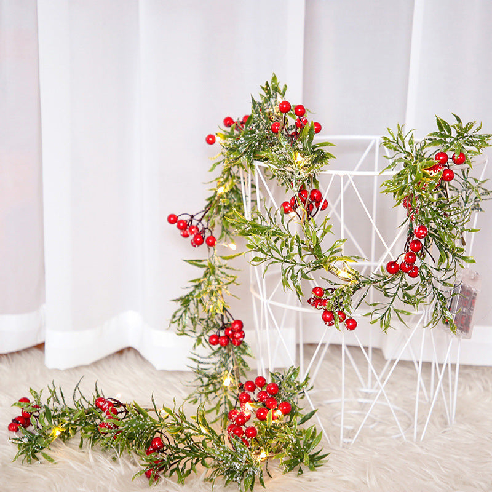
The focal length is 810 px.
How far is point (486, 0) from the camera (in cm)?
100.9
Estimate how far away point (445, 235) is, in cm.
79.3
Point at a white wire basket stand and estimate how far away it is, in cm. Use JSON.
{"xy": [361, 344], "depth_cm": 113.3}
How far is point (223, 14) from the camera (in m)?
1.022
